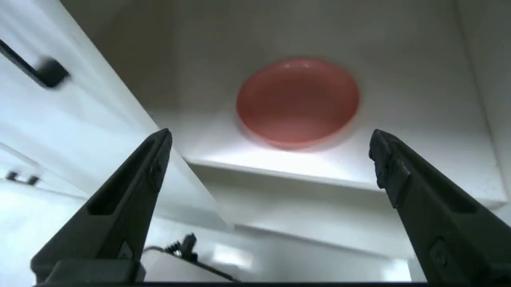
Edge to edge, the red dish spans 15.5 cm.
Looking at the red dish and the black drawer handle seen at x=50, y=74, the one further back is the red dish.
